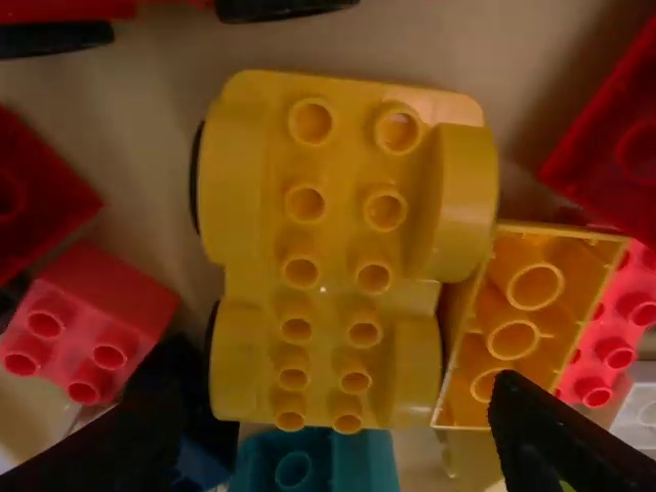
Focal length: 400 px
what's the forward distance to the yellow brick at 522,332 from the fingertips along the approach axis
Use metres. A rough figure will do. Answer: Approximately 0.01 m.
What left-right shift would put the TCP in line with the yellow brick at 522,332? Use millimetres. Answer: 46 mm to the right.
